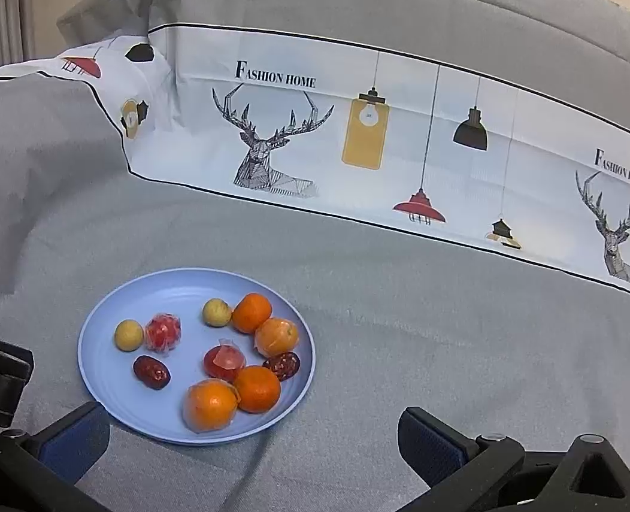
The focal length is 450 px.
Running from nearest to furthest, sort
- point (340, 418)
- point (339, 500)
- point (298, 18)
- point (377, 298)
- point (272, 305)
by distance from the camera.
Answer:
1. point (339, 500)
2. point (340, 418)
3. point (272, 305)
4. point (377, 298)
5. point (298, 18)

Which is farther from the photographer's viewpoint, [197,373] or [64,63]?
[64,63]

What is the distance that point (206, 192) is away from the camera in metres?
0.604

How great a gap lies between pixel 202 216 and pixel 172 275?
153 mm

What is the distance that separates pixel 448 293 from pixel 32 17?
43.76 inches

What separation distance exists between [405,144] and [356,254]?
238mm

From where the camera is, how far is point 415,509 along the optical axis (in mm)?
63

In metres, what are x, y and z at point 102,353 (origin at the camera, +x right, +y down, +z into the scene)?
(-0.177, 0.080, 0.340)

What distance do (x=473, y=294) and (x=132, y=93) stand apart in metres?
0.530

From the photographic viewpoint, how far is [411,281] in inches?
20.13

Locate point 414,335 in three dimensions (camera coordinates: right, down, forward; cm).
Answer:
(10.1, 7.7, 43.9)

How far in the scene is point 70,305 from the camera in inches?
15.12

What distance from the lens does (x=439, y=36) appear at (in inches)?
24.72

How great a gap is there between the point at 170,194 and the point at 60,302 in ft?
0.783

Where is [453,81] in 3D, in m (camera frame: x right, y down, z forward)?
(0.223, -0.276, 0.648)

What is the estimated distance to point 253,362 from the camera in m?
0.368

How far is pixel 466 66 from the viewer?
2.092 ft

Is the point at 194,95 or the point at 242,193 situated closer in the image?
the point at 242,193

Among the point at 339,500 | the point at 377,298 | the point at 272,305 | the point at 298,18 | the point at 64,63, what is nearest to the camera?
the point at 339,500

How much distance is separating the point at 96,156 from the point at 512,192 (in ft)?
2.005

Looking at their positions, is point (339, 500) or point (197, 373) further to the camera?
point (197, 373)

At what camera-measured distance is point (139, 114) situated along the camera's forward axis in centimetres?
60.6

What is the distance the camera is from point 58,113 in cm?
45.1
